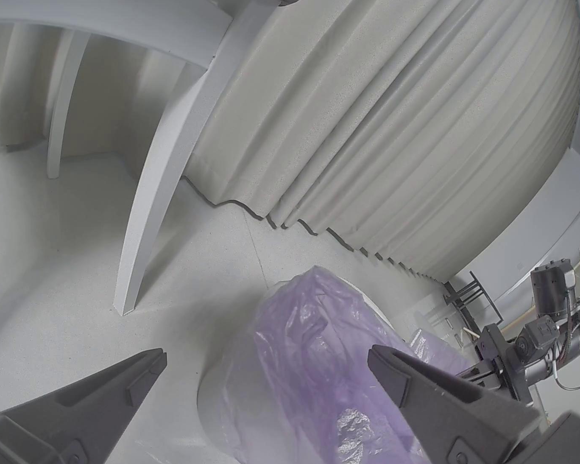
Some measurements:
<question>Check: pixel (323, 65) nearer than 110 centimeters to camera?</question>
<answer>Yes.</answer>
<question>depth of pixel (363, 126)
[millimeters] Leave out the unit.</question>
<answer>619</answer>
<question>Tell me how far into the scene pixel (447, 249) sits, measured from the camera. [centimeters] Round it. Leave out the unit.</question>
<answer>177</answer>
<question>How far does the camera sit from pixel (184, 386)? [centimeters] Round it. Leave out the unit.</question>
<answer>26</answer>
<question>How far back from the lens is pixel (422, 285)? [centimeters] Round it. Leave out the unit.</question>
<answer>182</answer>
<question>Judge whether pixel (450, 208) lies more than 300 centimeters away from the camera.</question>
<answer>No.</answer>
